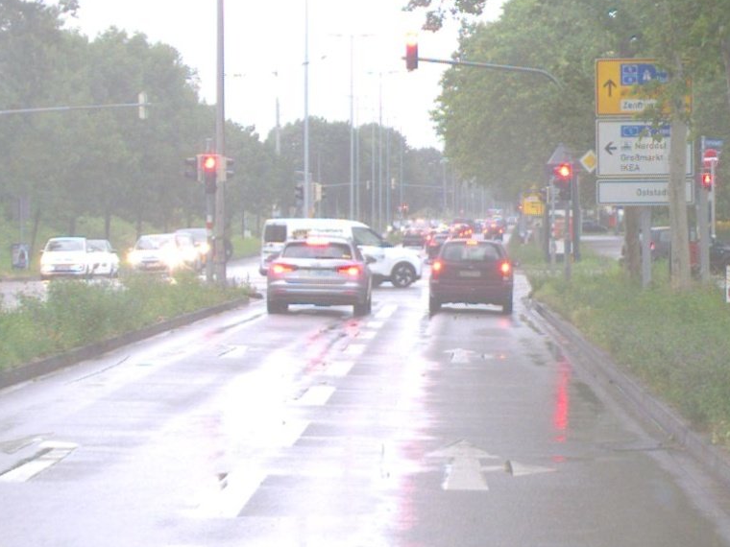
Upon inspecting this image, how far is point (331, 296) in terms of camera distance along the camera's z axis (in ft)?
200

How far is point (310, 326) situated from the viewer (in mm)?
60673

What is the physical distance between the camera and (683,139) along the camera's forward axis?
65.7 m

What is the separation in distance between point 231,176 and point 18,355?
4033 cm

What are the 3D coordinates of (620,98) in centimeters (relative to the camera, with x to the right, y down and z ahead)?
(510, -347, 6560)

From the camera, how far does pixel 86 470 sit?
20.8 meters

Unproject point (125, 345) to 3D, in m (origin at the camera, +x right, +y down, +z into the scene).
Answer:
(-2.88, 0.87, 39.75)

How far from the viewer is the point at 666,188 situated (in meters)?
65.8

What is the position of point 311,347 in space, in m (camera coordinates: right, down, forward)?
(-0.98, 1.36, 60.66)

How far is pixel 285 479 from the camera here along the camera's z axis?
20.5 m

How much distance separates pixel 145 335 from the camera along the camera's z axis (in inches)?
1668

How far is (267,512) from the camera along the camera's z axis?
59.4 ft

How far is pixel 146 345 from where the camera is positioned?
134 ft

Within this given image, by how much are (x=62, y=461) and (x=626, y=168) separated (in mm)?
44839

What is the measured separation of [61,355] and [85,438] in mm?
10371
